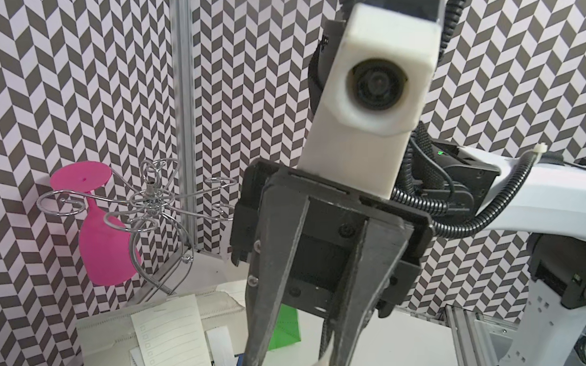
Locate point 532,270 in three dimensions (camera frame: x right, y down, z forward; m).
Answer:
(0.299, 0.105, 0.421)

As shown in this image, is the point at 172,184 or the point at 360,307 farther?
the point at 172,184

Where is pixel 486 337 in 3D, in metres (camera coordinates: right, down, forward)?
(0.444, 0.337, 0.745)

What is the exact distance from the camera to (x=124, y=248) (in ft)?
1.61

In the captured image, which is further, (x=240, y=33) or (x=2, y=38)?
(x=240, y=33)

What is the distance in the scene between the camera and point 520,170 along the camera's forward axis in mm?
274

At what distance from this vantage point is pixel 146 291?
717mm

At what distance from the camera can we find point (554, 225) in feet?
1.01

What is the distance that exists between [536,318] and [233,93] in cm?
65.4

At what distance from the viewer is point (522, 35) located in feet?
2.04

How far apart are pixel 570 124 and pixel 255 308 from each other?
74.7 cm

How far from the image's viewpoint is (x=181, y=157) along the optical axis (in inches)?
32.14

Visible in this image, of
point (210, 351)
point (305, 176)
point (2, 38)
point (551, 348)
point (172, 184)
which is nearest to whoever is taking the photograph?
point (305, 176)

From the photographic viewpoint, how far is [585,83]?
0.62 meters

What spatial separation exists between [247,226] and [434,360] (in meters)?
0.67

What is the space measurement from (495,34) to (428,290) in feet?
1.75

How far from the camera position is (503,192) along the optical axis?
0.27 meters

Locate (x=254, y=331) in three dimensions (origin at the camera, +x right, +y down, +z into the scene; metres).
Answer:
(-0.014, 0.053, 0.117)

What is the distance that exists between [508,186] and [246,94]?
1.901 feet

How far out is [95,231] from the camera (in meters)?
0.46

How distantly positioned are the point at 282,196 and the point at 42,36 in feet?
1.52

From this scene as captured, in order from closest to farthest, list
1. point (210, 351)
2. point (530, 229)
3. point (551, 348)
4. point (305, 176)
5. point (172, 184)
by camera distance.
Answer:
1. point (305, 176)
2. point (530, 229)
3. point (210, 351)
4. point (551, 348)
5. point (172, 184)

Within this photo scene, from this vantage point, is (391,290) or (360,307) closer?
(360,307)
